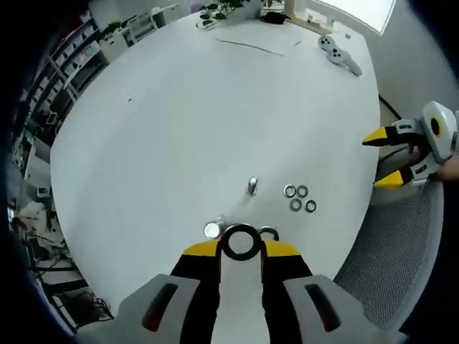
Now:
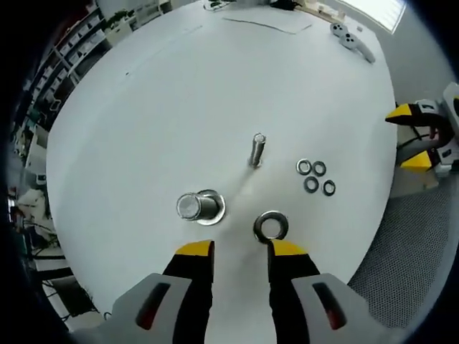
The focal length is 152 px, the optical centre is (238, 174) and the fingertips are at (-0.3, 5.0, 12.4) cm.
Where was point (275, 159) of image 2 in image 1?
[266, 186]
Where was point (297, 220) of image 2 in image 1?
[285, 233]
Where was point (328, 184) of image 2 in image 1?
[310, 203]
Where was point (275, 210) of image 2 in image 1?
[268, 226]
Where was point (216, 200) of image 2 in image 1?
[224, 221]
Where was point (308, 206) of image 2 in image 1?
[293, 222]
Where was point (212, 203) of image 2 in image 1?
[222, 225]
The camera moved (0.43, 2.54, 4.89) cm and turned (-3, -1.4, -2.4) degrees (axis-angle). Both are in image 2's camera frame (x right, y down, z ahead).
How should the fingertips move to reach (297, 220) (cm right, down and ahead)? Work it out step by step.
Same point in image 1: (285, 233)
Lens distortion: too large to triangulate
Depth: about 15.2 cm
Right of the camera: about 6.5 cm
Down from the camera: about 5.0 cm
From the fingertips = (right, down, depth) - fingertips = (6.5, 5.0, 15.2) - (-0.3, 5.0, 12.4) = (6.8, 0.0, 2.8) cm
Would closing now pinch that exact spot? no
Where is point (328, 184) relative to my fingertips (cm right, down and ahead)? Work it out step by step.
Same point in image 1: (310, 203)
Lens distortion: too large to triangulate
Depth: about 15.9 cm
Right of the camera: about 10.8 cm
Down from the camera: about 1.2 cm
From the fingertips = (right, down, depth) - fingertips = (10.8, 1.2, 15.9) - (-0.3, 5.0, 12.4) = (11.1, -3.8, 3.5) cm
Would closing now pinch that exact spot? no
